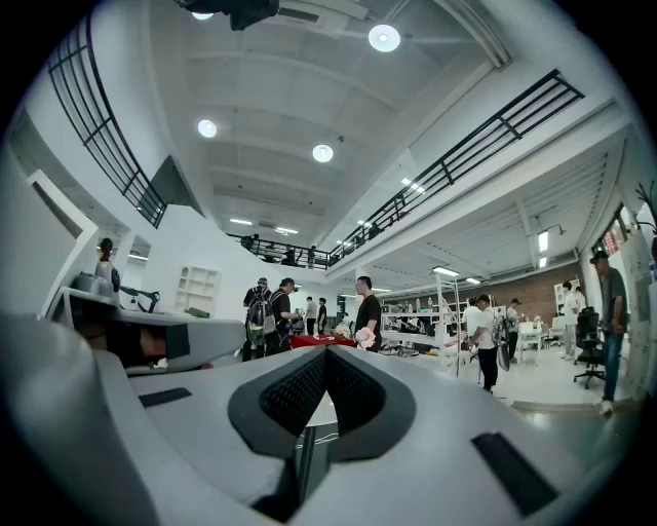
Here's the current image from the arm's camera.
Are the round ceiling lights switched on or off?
Switched on

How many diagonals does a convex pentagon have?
A convex pentagon has five diagonals.

Checking: how far is the spot at pixel column 449, row 188 from my camera right now (m)? Leave out the unit.
1.7

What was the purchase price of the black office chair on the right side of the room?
The price of the chair cannot be determined from the photo.

Which object lies further away from the lens, the point seen at column 364, row 337 or the spot at pixel column 306, row 191?
spot at pixel column 306, row 191

Next, the distance between the point seen at column 364, row 337 and the spot at pixel column 322, row 292. I need it in m. Leave out the unit.
5.8

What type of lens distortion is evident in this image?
Strong fisheye distortion

